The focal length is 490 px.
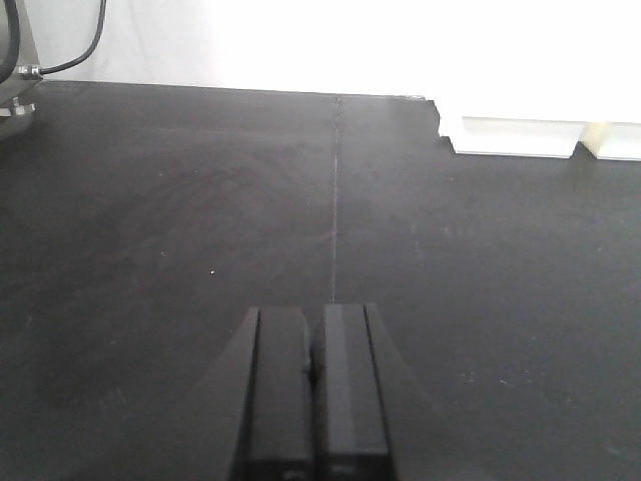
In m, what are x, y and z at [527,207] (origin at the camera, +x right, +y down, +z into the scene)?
(0.203, -0.010, 0.468)

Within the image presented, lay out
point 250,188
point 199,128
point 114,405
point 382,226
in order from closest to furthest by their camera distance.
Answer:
point 114,405 < point 382,226 < point 250,188 < point 199,128

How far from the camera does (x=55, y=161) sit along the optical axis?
52.5 cm

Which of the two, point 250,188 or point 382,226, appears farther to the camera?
point 250,188

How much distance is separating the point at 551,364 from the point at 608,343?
0.163 feet

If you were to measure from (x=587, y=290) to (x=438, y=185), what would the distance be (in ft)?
0.566

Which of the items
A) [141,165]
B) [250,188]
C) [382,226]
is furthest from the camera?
[141,165]

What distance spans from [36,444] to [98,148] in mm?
370

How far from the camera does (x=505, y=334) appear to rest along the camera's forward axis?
1.077 ft

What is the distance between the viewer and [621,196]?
1.620 ft

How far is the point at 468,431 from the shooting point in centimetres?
26.7

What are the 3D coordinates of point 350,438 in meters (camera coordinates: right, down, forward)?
(0.006, 0.032, 0.073)

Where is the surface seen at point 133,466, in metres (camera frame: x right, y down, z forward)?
(-0.023, 0.032, 0.063)

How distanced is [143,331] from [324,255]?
0.147 metres

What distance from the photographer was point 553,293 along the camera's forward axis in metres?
0.366

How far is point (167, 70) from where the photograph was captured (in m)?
0.749

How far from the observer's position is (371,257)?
1.296 ft

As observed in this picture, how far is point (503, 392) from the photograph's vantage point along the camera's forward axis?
0.289 metres

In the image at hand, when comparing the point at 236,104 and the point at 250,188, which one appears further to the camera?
the point at 236,104

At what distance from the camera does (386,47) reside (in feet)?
2.338

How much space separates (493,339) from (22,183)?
0.443m

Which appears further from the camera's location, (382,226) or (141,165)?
(141,165)

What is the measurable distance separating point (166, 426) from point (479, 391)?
0.843ft
